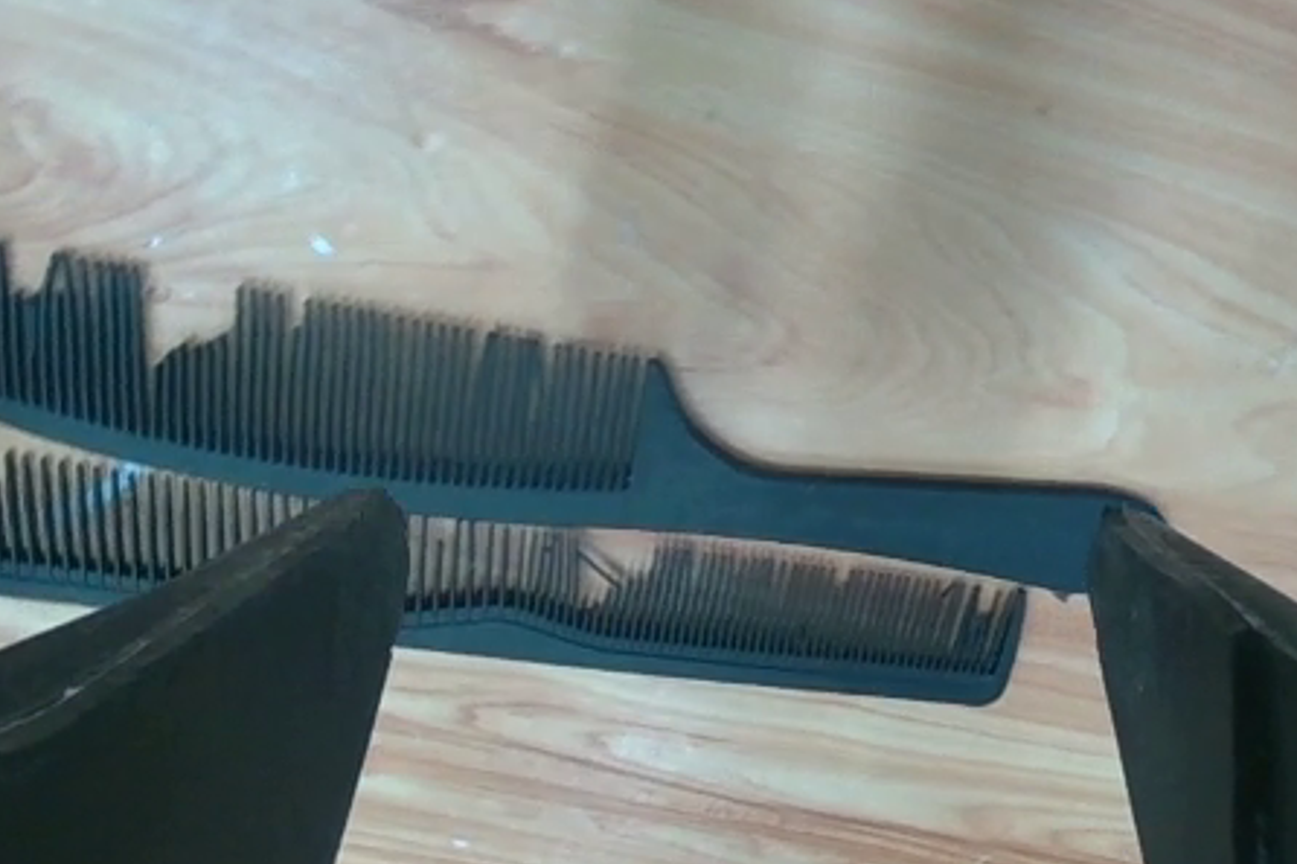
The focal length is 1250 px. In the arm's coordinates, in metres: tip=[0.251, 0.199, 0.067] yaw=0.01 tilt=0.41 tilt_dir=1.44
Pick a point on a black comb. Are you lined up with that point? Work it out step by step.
Black comb: pixel (507, 426)
Where the gripper would land: (734, 333)
Error right in the image ≈ -0.038 m
Error up in the image ≈ -0.016 m
Image right, in the arm's axes = (cos(yaw), sin(yaw)) = (cos(0.01), sin(0.01)) = (1.000, 0.010)
Image up, in the arm's axes = (-sin(yaw), cos(yaw)) = (-0.010, 1.000)
Move = error right × image right + error up × image up = -0.038 × (1.000, 0.010) + (-0.016) × (-0.010, 1.000) = (-0.038, -0.016) m
Target = tip + move = (0.251, 0.199) + (-0.038, -0.016) = (0.213, 0.183) m
Distance to move = √((-0.038)² + (-0.016)²) = 0.041 m
Lined up (within 0.02 m)? 0.041 ≥ 0.02, so no
